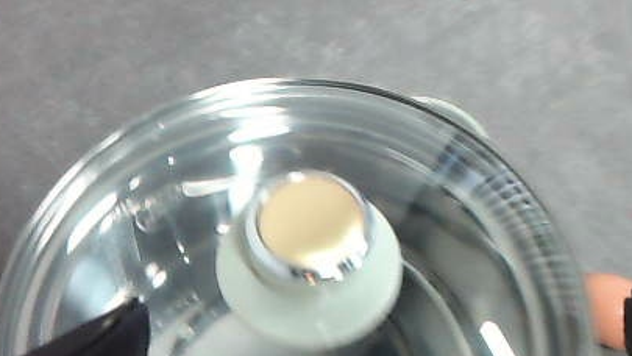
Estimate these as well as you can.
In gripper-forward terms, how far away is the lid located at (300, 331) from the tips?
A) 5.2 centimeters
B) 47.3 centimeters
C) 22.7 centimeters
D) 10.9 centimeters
D

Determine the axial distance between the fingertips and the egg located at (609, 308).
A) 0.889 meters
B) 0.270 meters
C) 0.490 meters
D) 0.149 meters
B

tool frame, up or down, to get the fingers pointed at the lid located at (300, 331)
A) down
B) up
A

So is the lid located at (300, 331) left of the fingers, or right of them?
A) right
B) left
B

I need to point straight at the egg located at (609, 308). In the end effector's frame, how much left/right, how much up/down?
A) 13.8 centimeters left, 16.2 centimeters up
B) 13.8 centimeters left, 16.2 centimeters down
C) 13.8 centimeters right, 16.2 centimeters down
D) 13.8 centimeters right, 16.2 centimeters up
C

